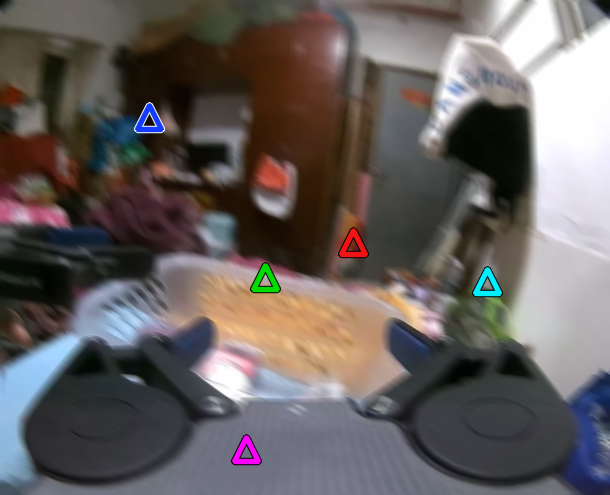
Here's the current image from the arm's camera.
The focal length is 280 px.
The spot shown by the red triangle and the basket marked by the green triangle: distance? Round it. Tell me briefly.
~2.2 m

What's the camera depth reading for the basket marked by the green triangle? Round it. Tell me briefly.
Looks like 0.3 m.

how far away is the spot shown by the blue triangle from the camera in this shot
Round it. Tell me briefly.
2.6 m or so.

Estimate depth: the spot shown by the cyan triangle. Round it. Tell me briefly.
Roughly 1.2 m from the viewpoint.

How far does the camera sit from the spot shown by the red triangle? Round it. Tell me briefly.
It's about 2.5 m away.

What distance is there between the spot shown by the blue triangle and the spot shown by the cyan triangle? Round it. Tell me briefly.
Best guess: 3.4 m.

